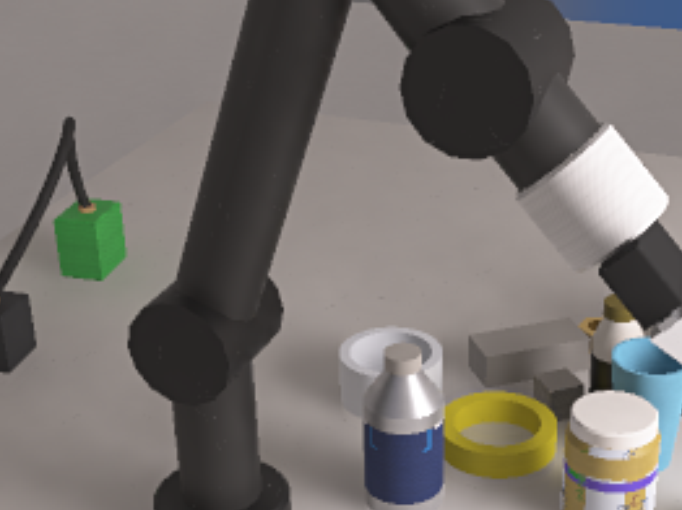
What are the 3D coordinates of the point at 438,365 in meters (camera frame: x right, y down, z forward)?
(0.089, 0.100, 1.260)

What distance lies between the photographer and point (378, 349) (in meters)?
1.318

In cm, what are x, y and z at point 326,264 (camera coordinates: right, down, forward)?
(-1.6, 1.0, 156.0)

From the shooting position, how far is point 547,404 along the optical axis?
1.242 meters

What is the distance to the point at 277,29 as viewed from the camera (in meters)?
0.879

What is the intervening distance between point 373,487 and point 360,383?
14.6cm

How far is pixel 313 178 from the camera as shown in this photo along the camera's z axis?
1.791m

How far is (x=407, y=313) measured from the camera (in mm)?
1447

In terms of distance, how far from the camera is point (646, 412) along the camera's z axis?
107.6 centimetres

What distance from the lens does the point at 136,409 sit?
4.229 feet

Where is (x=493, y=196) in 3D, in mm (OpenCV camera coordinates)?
(187, -71, 1719)

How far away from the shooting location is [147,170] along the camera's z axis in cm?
183.3

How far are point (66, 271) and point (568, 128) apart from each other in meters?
0.833

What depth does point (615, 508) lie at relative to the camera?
1073 mm
